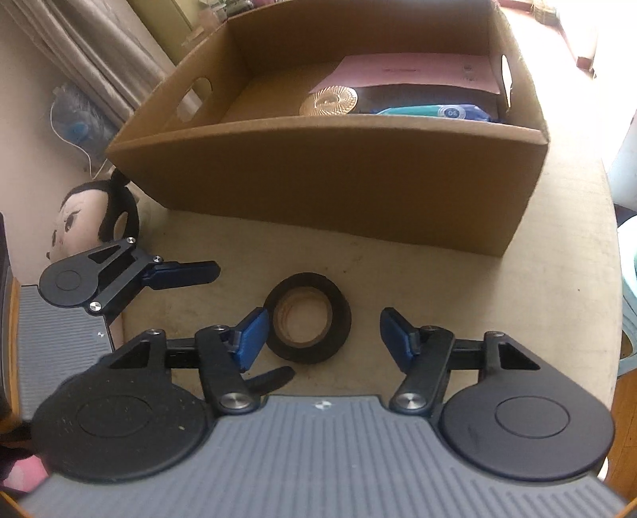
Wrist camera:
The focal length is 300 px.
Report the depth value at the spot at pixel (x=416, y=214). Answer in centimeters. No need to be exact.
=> Somewhere near 19 cm.
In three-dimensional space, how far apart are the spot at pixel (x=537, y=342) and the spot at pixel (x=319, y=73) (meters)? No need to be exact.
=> That's roughly 0.42 m.
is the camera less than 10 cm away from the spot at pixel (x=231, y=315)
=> No
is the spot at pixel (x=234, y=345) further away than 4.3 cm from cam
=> Yes
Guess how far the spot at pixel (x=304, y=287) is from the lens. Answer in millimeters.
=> Depth: 239 mm.
